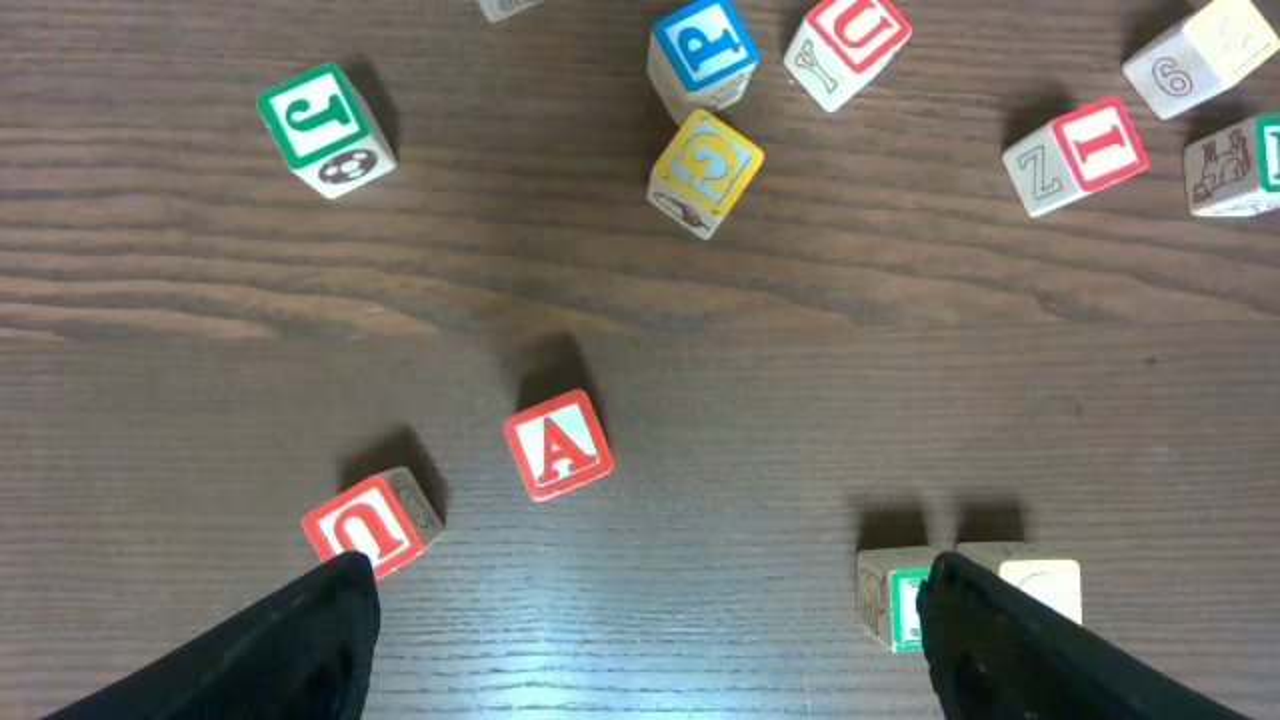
Looking at a transparency of this image from the side where it reads correctly, is the yellow block at [1221, 33] to the left or right?
[A] right
[B] left
A

Suppose a robot labels objects in order along a horizontal pass, and the yellow block at [1221, 33] gets a later label than the yellow-topped cube at [709, 163]. Did it start at the right or left?
[A] right
[B] left
B

In top-left-origin pixel coordinates, would checking whether the y of the yellow-topped cube at [709, 163] is below the y of the yellow block at [1221, 33] numerically return true?
[A] no
[B] yes
A

If a waterline drawn on the image rose steadily from its bottom edge, which of the yellow-topped cube at [709, 163] or the yellow block at [1221, 33] would it reach first?
[A] the yellow block
[B] the yellow-topped cube
B

